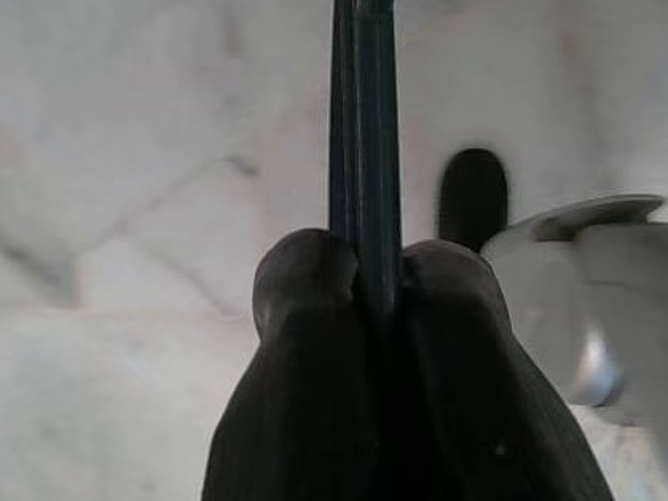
Question: The surface at x=112, y=425 and the surface at x=381, y=302: which is further from the camera? Answer in a sentence.
Answer: The surface at x=112, y=425 is further.

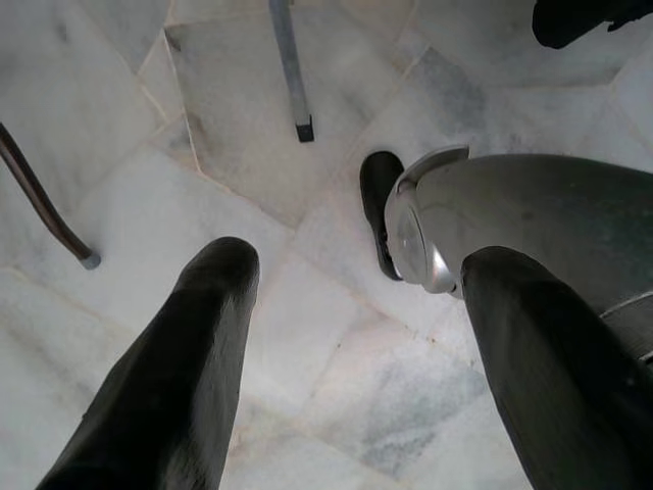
Question: The surface at x=81, y=432 and the surface at x=101, y=178: which is further from the camera? Answer in a sentence.
Answer: The surface at x=101, y=178 is further.

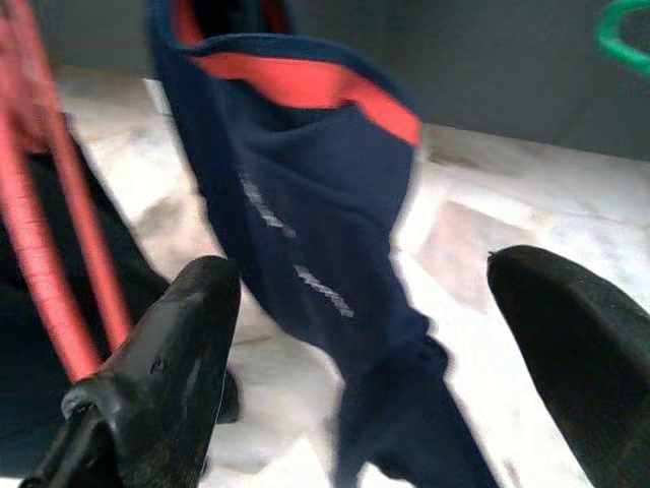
Question: The surface at x=514, y=283 and the surface at x=625, y=194: which is further from the camera? Answer in a sentence.
Answer: The surface at x=625, y=194 is further.

